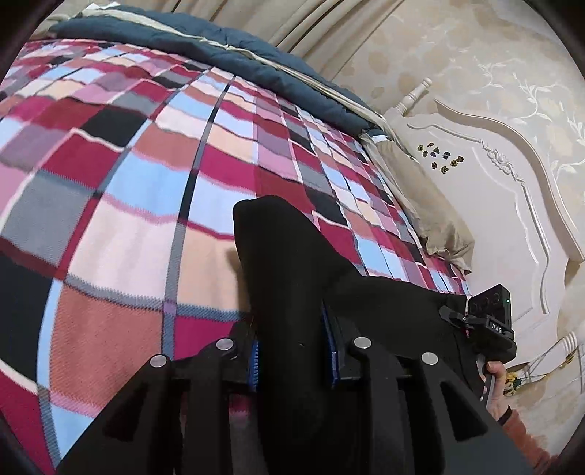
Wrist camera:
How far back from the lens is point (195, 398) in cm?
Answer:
About 4.9cm
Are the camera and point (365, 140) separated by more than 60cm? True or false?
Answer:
True
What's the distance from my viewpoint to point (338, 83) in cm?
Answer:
About 129.1cm
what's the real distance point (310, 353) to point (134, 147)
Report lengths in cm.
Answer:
About 19.9cm
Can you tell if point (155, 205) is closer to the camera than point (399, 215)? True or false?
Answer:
True
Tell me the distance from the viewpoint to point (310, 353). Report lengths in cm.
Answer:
About 8.8cm
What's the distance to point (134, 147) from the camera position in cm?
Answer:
About 14.1cm
